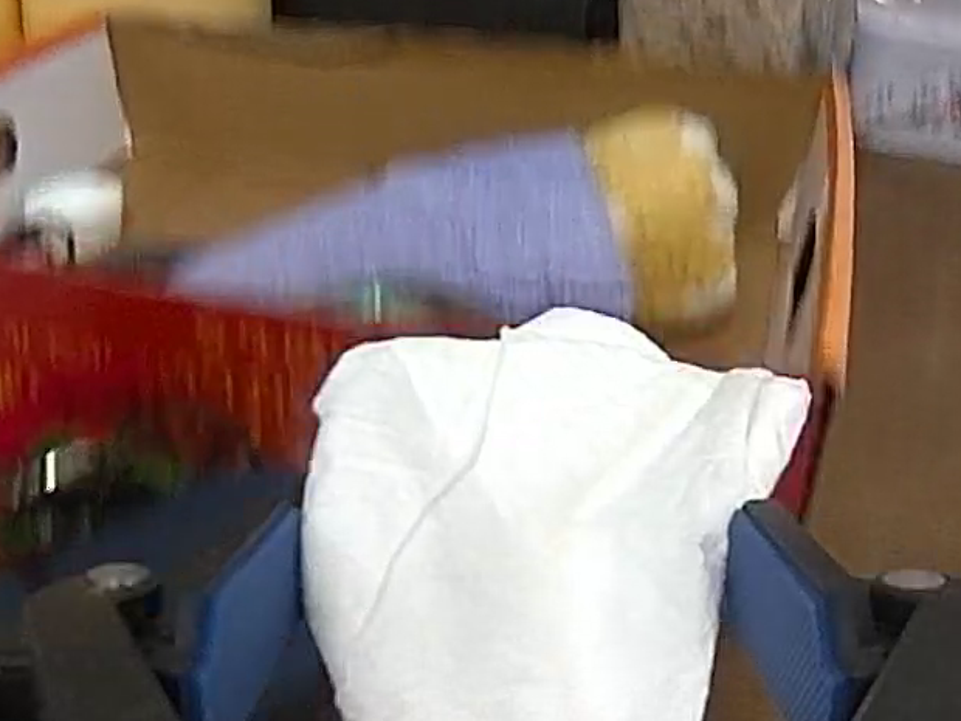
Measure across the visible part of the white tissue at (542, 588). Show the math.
Real span ≈ 5.1 cm
Opposite edges: (305, 513), (713, 643)
Apparent span = √((713 − 305)² + (643 − 513)²) = 428 px
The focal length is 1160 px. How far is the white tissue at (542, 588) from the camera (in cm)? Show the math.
Depth = focal length × real span / apparent span = 1160 × 5.1 / 428 = 13.8 cm
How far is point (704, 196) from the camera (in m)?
0.367
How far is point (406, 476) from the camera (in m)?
0.141
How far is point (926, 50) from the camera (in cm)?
55.3
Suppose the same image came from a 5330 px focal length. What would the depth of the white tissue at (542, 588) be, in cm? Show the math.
Depth = focal length × real span / apparent span = 5330 × 5.1 / 428 = 63.5 cm
